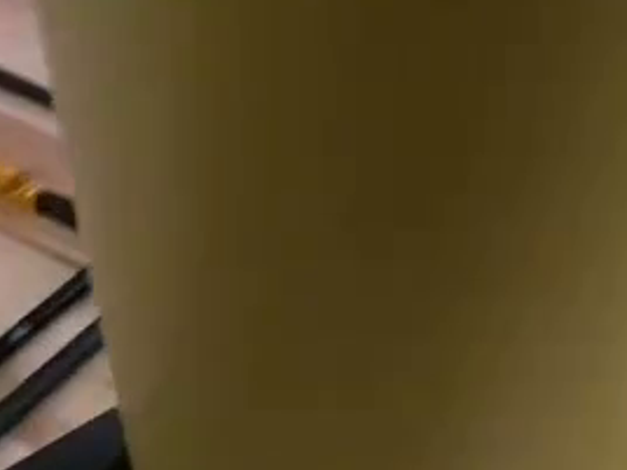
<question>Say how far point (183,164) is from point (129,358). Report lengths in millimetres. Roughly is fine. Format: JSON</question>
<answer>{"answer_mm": 22}</answer>
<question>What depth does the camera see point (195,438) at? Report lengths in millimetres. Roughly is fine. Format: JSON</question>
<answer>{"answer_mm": 62}</answer>
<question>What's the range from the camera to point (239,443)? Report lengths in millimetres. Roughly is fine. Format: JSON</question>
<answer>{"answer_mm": 59}</answer>
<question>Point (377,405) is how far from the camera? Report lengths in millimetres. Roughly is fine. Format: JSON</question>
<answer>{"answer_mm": 53}</answer>
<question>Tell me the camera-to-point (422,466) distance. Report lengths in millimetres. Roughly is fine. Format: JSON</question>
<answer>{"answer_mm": 57}</answer>
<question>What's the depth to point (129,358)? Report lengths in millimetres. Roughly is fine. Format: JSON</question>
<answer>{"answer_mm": 62}</answer>
